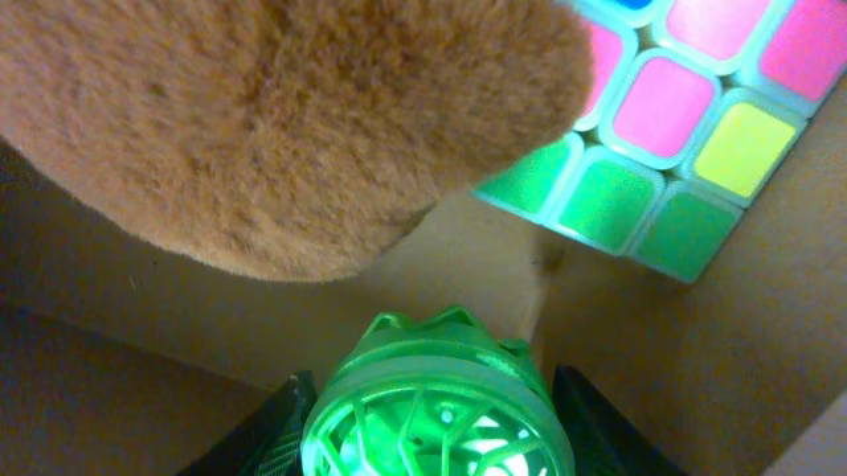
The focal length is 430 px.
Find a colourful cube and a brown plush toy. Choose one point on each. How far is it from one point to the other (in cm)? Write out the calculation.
Colourful cube: at (613, 187), depth ≈ 7.9 cm
Brown plush toy: at (262, 126), depth ≈ 6.1 cm
Gap in the image plane ≈ 5.9 cm
Depth gap = 7.9 - 6.1 = 1.8 cm
Distance = √(gap in the image plane² + depth gap²) = √(5.9² + 1.8²) = 6.2 cm
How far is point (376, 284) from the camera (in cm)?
14.7
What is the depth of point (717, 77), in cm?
7.2
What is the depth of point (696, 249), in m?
0.082
